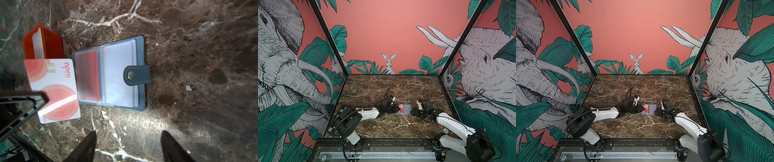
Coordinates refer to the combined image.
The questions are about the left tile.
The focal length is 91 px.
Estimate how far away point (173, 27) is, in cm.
11.7
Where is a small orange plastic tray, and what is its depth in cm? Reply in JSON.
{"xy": [52, 43], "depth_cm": 19.6}
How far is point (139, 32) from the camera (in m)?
0.137
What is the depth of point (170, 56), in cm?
12.1
